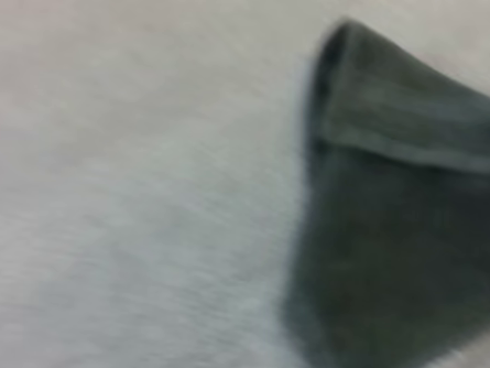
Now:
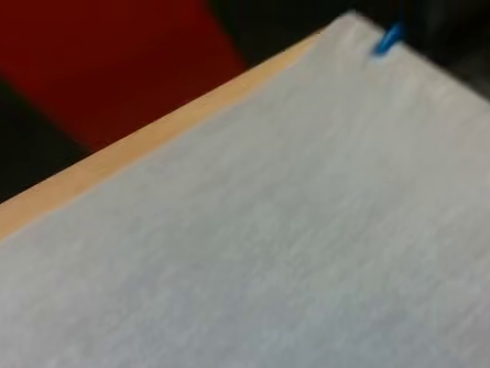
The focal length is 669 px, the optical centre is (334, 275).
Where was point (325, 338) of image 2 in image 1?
[310, 21]
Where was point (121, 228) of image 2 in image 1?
out of view
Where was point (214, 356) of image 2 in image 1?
[178, 31]
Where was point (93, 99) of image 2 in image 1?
out of view
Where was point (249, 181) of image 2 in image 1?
out of view
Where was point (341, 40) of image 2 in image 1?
out of view
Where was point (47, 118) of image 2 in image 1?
out of view
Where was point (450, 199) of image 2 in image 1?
out of view
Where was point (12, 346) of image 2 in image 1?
out of view
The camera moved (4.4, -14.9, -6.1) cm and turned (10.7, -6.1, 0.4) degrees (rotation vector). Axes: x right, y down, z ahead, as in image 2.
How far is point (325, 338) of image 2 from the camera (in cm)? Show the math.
In image 1: (310, 21)
Lens distortion: small
With the camera's turn undone = (310, 21) rotated by (-10.7, 6.1, -0.4) degrees = (380, 156)
Parallax in y = 156 - 338 = -182 px
Pixels from centre = 156 - 275 = -119 px
Depth = (focal length · move down - pixels from centre · move ahead) / parallax = (669 · (-14.9) - (-119) · (-6.1)) / (-182) = (-9968.1 - 725.9) / (-182) = -10694 / (-182) = 58.8 cm
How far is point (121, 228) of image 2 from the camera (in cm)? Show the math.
In image 1: out of view, so can't triangulate
Estimated depth ≈ 65.6 cm
